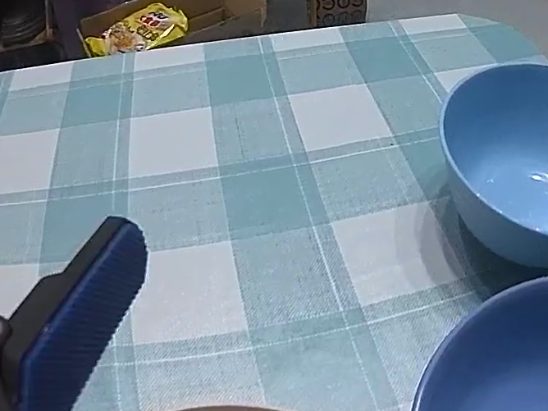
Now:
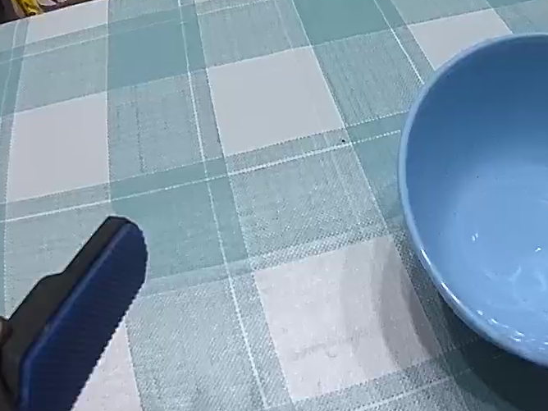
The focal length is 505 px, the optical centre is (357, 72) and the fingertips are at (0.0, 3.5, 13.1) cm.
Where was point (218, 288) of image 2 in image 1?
[305, 232]
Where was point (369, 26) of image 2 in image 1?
[406, 72]
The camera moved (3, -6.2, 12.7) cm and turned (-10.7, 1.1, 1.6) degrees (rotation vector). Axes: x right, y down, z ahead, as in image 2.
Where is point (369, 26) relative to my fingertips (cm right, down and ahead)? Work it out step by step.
In image 1: (406, 72)
Lens distortion: small
With the camera's turn undone = (406, 72) rotated by (10.7, -1.1, -1.6) degrees = (396, -25)
Disparity in y = -25 - 26 = -51 px
Pixels from centre = -25 - 72 = -97 px
Depth = (focal length × move down - pixels from centre × move ahead) / disparity = (505 × (-6.2) - (-97) × 12.7) / (-51) = (-3131 - (-1231.9)) / (-51) = -1899.1 / (-51) = 37.2 cm
Right of the camera = (x - centre x) × depth / focal length = (369 - 357) × 37.2 / 505 = 0.9 cm
Down from the camera = (y - centre y) × depth / focal length = (26 - 72) × 37.2 / 505 = -3.4 cm
From the fingertips = (right, down, depth) - fingertips = (0.9, -3.4, 37.2) - (0.0, 3.5, 13.1) = (0.9, -6.9, 24.1) cm
Would the fingertips close on that exact spot? no
